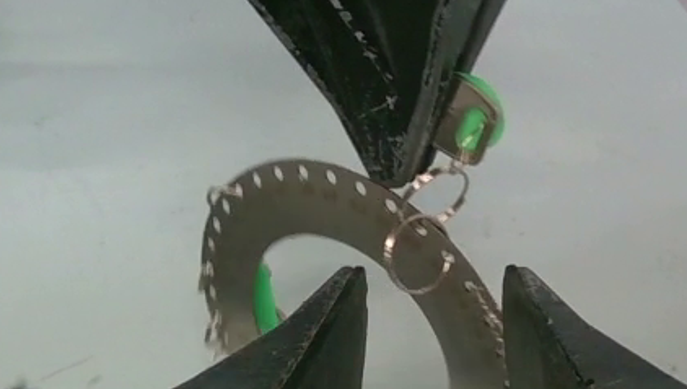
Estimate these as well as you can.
[request] Not the pixel distance, the real one: how far is the surface at (118,65) from the surface at (347,95)?
[reply] Just about 376 mm.
[request] How far away does the surface at (150,308) sit from the point where this was shot?
[reply] It's about 413 mm away.
[request] Using depth, how far is the surface at (422,59) from the surface at (150,308)?
[reply] I'd say 293 mm.
[request] Need the camera-distance difference: the surface at (536,233) minus the surface at (422,59).
[reply] 335 mm farther.
[request] Next: the surface at (347,95) or the surface at (15,339), which is closer to the camera?
[reply] The surface at (347,95) is closer.
[request] Checking: how far is the surface at (118,65) from my camera right now?
[reply] Looks like 528 mm.
